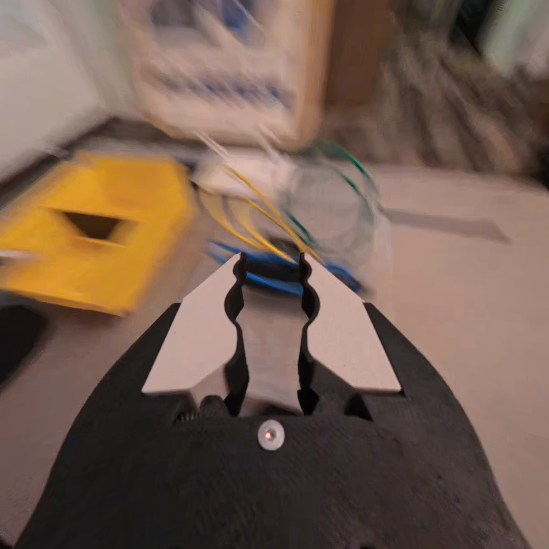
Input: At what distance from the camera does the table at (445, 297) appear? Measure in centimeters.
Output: Roughly 36.3 cm.
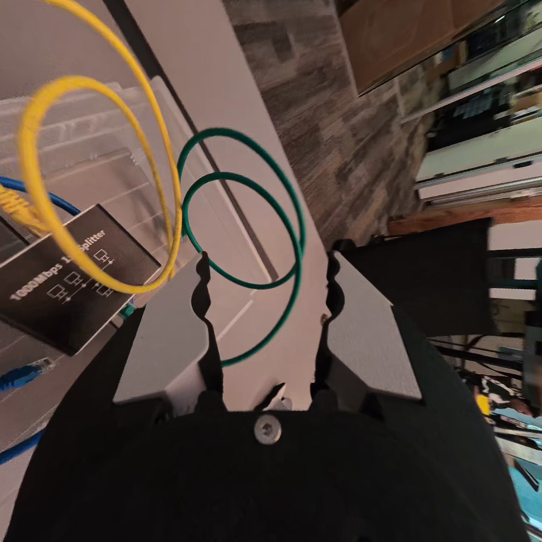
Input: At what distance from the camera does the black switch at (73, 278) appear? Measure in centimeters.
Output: Roughly 14.4 cm.
